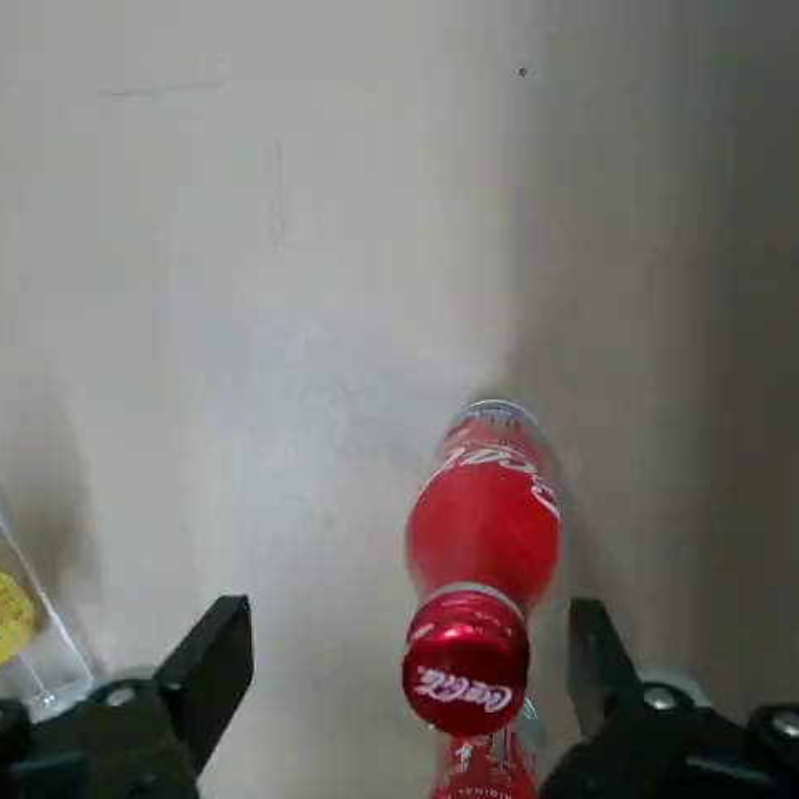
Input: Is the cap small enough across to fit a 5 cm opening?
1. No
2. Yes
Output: 2. Yes
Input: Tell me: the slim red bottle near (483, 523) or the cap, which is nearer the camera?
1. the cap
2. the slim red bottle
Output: 1. the cap
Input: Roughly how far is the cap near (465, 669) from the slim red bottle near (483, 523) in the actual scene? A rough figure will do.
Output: 5 cm.
